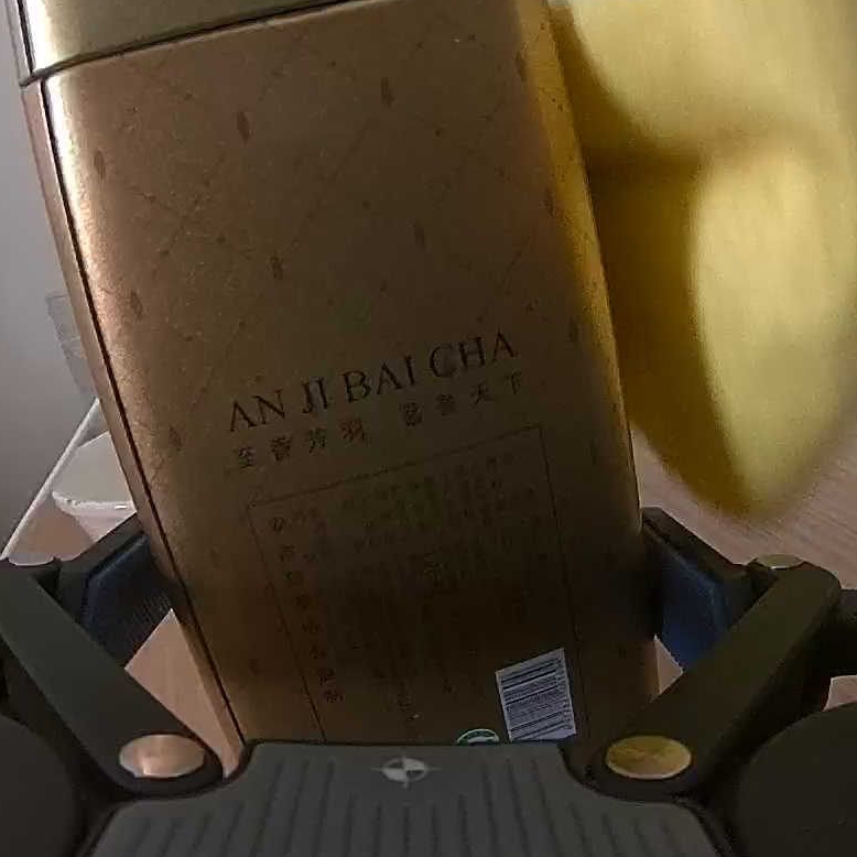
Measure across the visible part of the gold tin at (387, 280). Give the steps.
True span ≈ 6.4 cm
Edge pixels: (86, 346), (593, 235)
Span in pixels = √((593 − 86)² + (346 − 235)²) = 519 px
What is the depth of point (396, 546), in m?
0.101
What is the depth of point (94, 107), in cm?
8.9
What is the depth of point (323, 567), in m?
0.100
